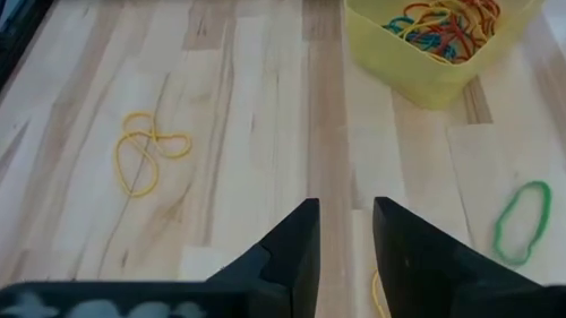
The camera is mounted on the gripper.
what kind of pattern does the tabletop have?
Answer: wood grain in light and darker brown strips
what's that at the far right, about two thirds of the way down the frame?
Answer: It's a green rubber band lying in a long loop.
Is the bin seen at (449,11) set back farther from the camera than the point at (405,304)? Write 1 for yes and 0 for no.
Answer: 1
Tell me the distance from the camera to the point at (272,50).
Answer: around 39.1 centimetres
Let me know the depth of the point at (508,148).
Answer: around 29.8 centimetres
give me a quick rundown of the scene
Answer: A black gripper is pointed at a light wooden surface with a few loose bands lying on it, some yellow and one green. A yellow container at the top right holds a tangle of bands in several colors.
